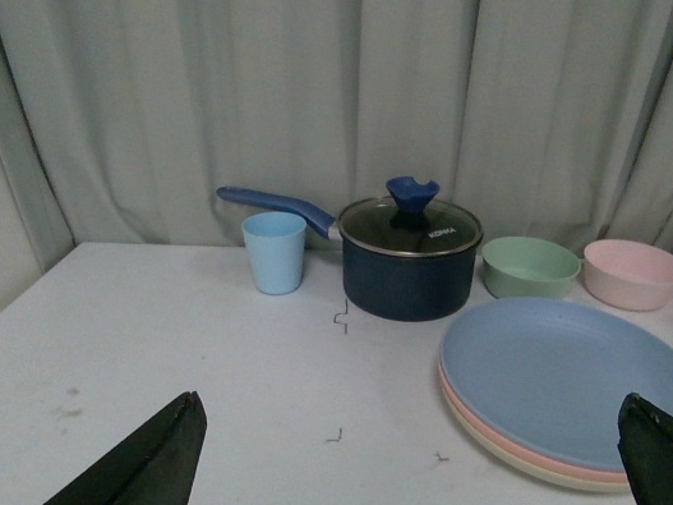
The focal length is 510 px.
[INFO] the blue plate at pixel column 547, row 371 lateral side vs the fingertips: right
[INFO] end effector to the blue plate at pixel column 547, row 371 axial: 31 cm
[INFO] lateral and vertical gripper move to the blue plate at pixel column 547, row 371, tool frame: right 18 cm and down 24 cm
